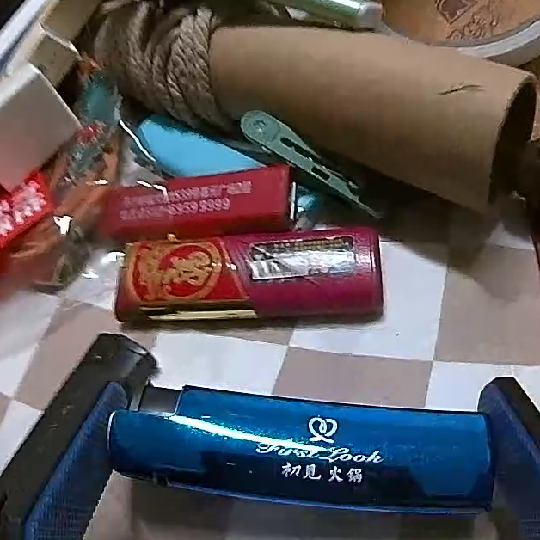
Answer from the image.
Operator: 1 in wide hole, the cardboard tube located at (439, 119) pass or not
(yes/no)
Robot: no
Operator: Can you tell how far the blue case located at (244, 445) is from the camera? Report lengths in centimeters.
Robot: approximately 9.9 cm
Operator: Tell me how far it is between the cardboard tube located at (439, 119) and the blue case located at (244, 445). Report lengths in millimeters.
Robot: approximately 89 mm
